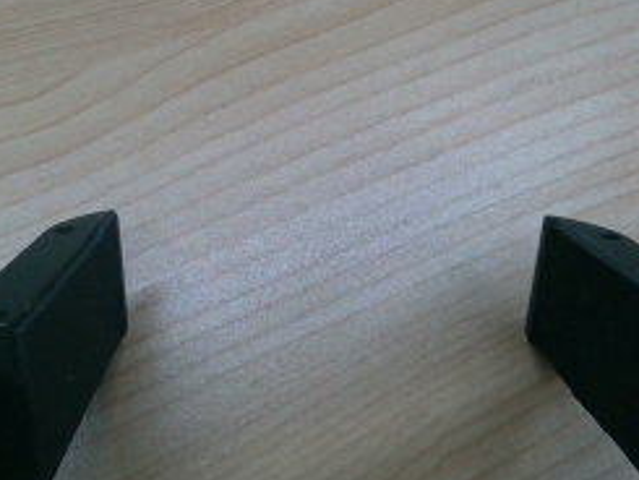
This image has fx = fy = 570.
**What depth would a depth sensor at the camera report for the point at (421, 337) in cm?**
The point at (421, 337) has a depth from the camera of 11.2 cm.

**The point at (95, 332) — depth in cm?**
The point at (95, 332) appears at a camera distance of 7.9 cm.

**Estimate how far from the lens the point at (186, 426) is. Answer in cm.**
The point at (186, 426) sits 10.2 cm from the camera.

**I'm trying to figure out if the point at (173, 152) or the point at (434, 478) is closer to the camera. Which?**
The nearer to the camera, of the point at (173, 152) and the point at (434, 478), is the point at (434, 478).

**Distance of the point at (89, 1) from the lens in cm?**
From the lens, the point at (89, 1) is about 14.1 cm away.

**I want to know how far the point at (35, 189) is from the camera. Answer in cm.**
The picture puts the point at (35, 189) at a depth of 11.8 cm.

